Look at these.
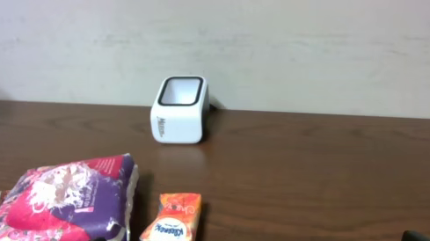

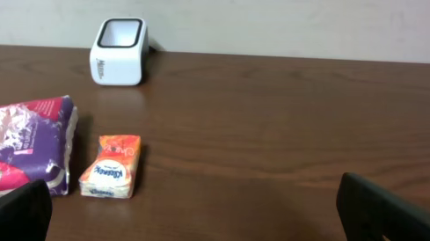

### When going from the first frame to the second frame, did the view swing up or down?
down

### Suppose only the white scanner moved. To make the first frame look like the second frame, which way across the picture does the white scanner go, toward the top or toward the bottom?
toward the top

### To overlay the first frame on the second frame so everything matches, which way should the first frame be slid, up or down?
up

